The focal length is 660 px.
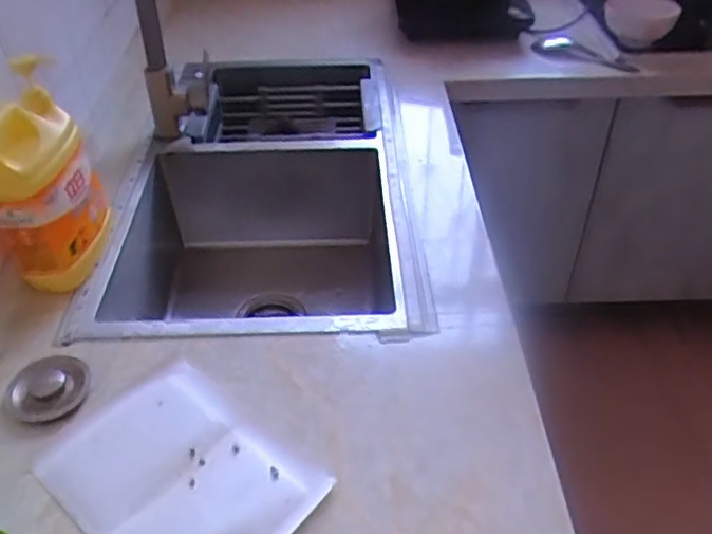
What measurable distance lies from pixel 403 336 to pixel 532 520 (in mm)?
240

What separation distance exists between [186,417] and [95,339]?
0.167 metres

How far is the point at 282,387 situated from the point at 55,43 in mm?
716

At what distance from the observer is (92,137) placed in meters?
1.074

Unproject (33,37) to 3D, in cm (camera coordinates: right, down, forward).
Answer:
(-51.3, -36.4, 103.3)

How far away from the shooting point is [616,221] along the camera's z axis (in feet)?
4.833

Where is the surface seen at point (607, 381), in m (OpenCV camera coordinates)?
(0.675, 0.306, 1.772)

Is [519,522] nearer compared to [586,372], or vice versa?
[519,522]

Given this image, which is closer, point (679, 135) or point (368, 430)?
point (368, 430)

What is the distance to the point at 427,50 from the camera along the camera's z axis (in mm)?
1797

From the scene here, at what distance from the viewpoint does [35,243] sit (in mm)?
742

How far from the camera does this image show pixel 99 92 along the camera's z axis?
111.2cm

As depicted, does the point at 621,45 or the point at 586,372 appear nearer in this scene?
the point at 621,45

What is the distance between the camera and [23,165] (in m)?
0.691

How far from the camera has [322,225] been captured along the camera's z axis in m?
1.333

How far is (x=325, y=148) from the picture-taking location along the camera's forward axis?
1148 millimetres

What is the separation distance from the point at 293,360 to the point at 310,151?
0.512 m

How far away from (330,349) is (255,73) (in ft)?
2.480

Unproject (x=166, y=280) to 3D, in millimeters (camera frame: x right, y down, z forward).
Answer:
(-323, 23, 1112)

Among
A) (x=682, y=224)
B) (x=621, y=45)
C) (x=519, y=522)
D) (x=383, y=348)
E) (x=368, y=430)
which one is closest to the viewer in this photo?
(x=519, y=522)

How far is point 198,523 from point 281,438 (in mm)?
112

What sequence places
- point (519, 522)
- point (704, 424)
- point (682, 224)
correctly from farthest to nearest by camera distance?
1. point (704, 424)
2. point (682, 224)
3. point (519, 522)

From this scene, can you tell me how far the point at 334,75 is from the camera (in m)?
1.303
